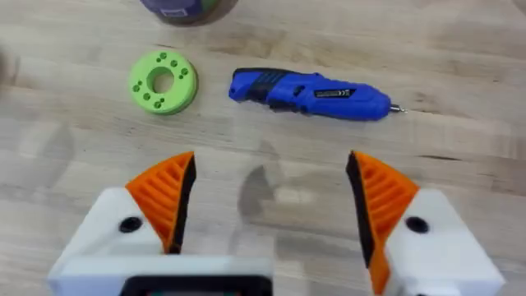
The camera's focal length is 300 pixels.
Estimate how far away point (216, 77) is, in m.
0.424
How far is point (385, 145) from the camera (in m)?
0.400
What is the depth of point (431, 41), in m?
0.418
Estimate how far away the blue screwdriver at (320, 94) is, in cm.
37.0
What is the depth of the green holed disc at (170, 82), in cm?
40.6
